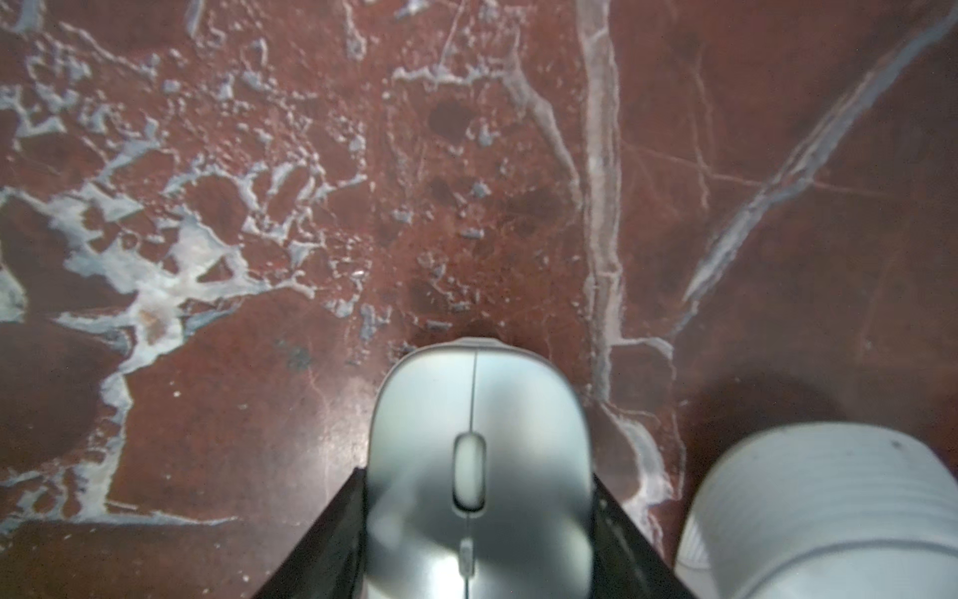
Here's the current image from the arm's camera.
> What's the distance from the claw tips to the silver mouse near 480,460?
0.022 metres
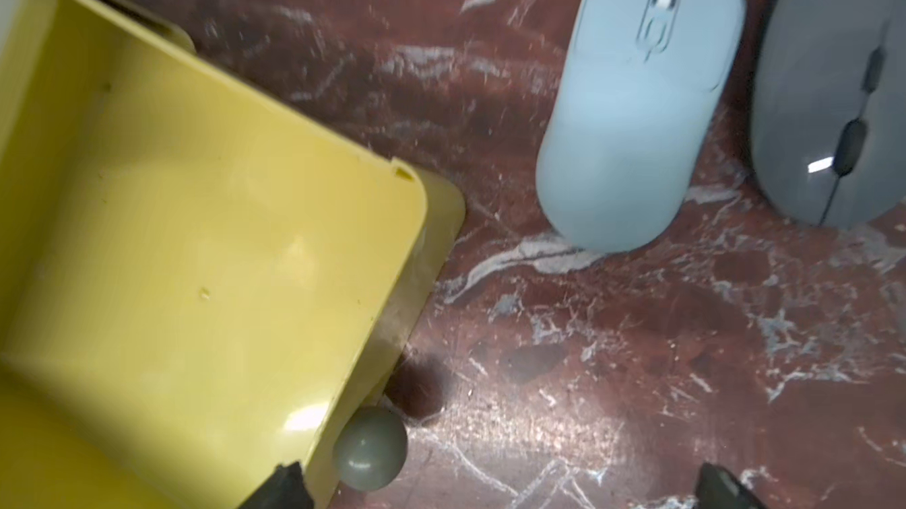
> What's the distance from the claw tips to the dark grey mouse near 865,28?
0.172 metres
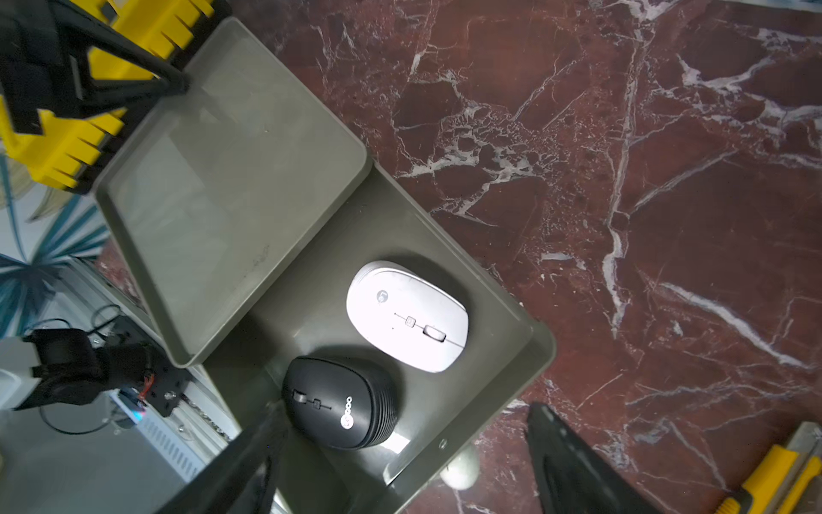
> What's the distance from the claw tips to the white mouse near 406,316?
0.114 metres
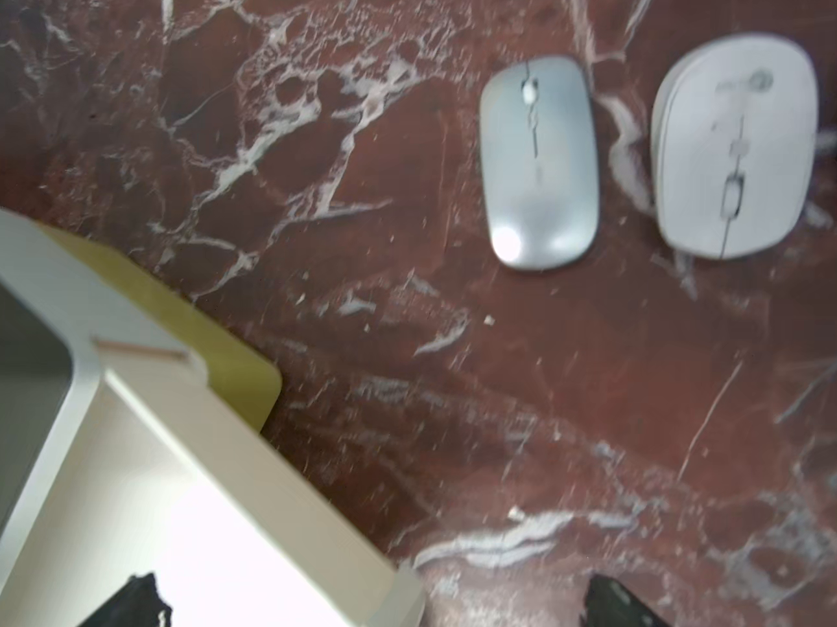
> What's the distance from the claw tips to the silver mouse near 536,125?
0.227 metres
